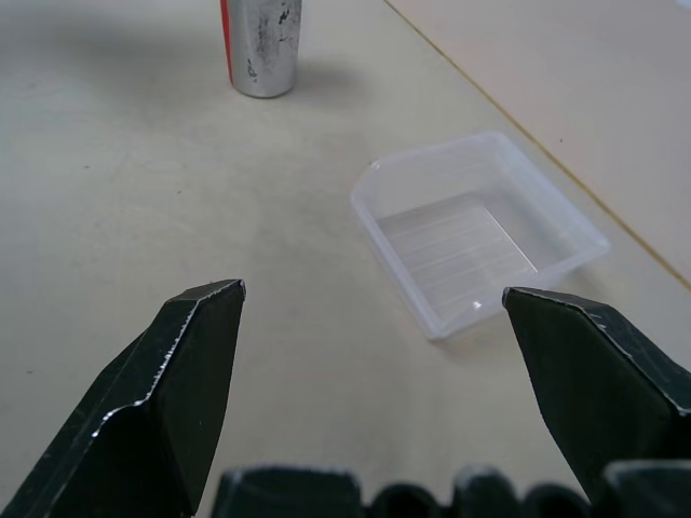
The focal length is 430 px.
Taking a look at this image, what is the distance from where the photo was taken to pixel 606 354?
6.7 cm

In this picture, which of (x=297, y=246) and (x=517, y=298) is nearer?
(x=517, y=298)

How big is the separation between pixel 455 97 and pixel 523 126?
6.3cm

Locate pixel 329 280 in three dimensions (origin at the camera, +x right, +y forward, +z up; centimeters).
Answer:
(-0.6, 24.5, -1.2)

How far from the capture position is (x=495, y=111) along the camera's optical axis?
36.4 cm

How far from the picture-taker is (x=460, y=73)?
0.40m

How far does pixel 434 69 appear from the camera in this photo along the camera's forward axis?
39.4 centimetres

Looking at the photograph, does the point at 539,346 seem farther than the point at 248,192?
No

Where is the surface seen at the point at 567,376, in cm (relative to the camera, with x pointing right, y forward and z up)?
(4.1, 7.7, -2.1)

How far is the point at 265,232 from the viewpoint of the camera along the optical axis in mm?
261

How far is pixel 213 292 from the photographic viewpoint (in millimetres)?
84

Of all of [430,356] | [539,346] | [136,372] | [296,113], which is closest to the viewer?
[136,372]

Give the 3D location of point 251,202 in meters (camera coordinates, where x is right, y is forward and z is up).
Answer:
(-0.057, 0.274, 0.036)

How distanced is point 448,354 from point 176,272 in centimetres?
15.4

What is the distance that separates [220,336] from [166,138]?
0.845ft

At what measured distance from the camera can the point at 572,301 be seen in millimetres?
80

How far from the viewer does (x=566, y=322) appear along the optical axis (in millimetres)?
78

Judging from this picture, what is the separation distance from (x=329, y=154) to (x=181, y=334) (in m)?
0.26

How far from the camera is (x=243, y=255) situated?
25.0 centimetres

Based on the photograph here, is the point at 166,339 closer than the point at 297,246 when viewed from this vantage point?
Yes

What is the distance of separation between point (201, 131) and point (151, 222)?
0.09 m

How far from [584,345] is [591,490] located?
0.02 meters

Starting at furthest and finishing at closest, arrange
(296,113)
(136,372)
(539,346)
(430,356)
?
(296,113) > (430,356) > (539,346) > (136,372)
